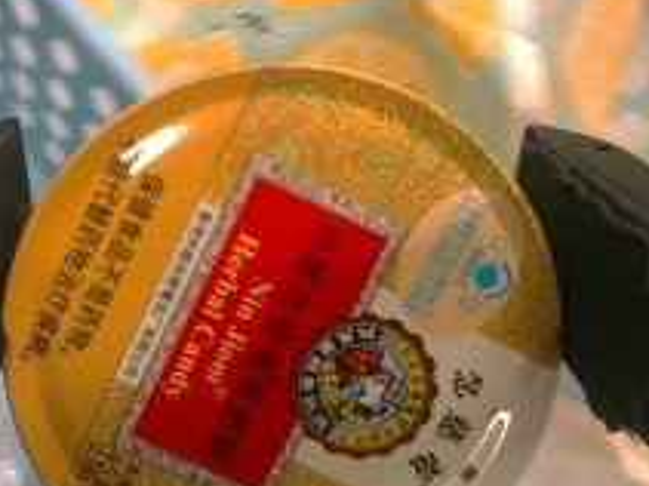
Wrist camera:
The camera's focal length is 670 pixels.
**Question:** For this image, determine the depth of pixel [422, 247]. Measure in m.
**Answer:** 0.074 m

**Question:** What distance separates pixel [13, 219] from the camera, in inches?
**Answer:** 3.1 in

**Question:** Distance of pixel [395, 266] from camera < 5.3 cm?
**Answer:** no

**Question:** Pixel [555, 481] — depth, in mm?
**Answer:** 233 mm

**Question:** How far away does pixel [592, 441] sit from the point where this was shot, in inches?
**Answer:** 9.6 in

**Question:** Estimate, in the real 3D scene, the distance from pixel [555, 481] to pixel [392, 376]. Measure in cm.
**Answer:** 18.4 cm

